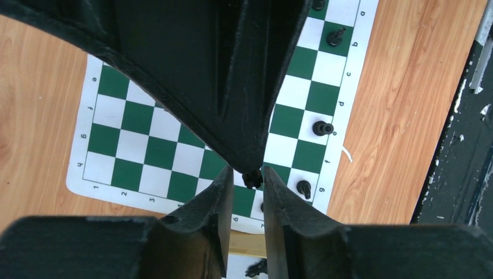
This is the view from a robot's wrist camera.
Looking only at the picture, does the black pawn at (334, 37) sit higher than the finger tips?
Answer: Yes
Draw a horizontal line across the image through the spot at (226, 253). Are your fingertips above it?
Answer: Yes
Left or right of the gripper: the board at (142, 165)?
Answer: Left
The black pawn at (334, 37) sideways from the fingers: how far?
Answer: Right by 9.6 centimeters
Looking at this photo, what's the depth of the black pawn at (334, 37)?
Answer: 28.6 centimeters
